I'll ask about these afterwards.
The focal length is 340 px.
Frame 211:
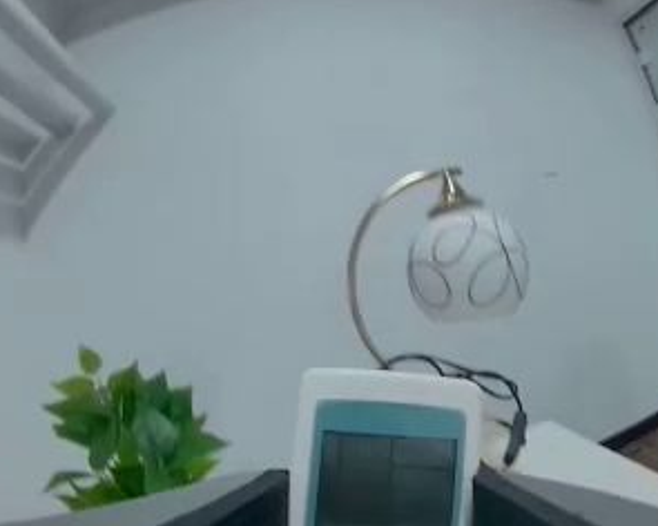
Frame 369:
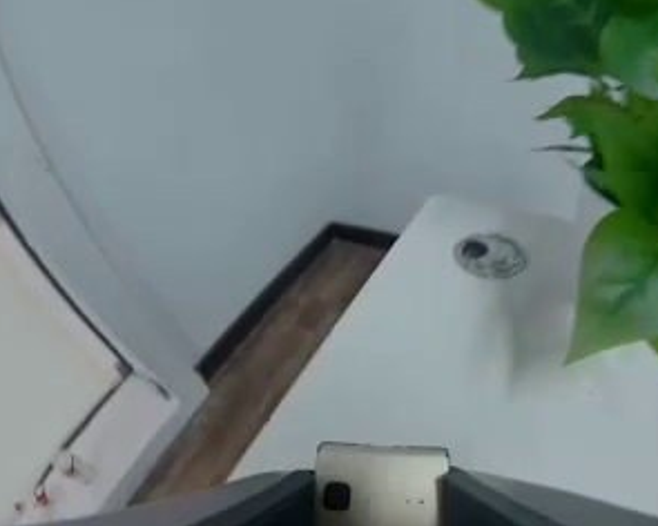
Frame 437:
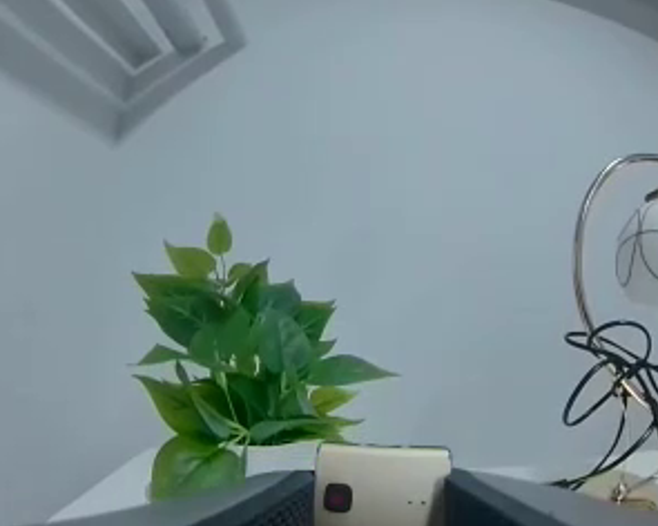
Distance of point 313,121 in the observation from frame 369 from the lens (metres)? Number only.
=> 1.35
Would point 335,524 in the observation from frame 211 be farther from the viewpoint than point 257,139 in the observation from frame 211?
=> No
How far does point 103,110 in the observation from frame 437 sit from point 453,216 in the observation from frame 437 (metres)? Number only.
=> 1.47
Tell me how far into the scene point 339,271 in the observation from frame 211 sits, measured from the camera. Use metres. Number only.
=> 1.26
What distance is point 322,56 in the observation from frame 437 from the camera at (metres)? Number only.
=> 1.31
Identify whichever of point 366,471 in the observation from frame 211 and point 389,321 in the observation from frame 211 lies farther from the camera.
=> point 389,321 in the observation from frame 211
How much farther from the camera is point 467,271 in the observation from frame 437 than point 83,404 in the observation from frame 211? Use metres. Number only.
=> 0.77
